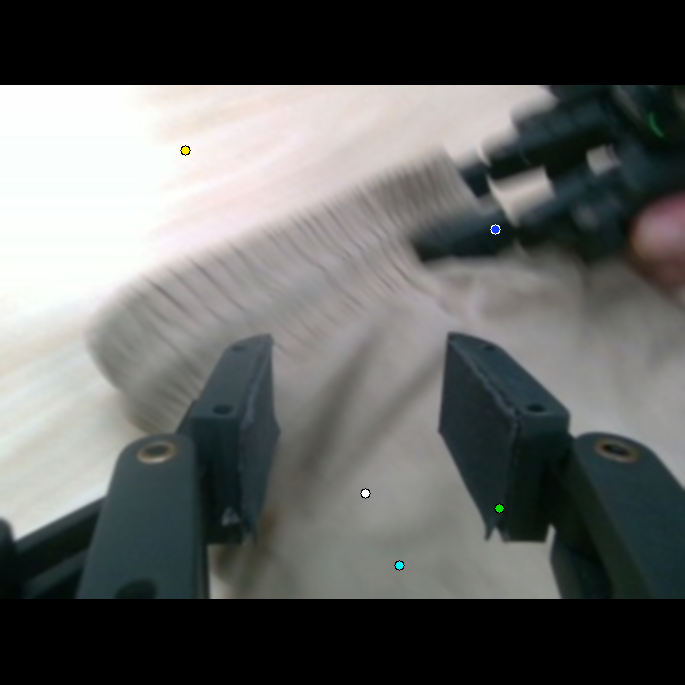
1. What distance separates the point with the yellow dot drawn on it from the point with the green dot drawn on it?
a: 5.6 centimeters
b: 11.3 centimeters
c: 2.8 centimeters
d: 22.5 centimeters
d
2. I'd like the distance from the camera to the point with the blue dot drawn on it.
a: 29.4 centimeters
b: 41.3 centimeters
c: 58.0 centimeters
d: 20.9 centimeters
d
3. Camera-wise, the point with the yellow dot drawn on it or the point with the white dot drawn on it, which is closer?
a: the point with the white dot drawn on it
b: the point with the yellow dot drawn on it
a
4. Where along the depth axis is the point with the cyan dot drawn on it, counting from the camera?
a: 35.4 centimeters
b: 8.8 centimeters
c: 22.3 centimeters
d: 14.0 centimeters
d
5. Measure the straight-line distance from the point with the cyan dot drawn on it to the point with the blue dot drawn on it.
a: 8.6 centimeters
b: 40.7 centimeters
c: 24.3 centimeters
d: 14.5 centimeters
d
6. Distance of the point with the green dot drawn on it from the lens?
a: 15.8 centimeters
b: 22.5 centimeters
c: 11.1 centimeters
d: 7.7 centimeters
d
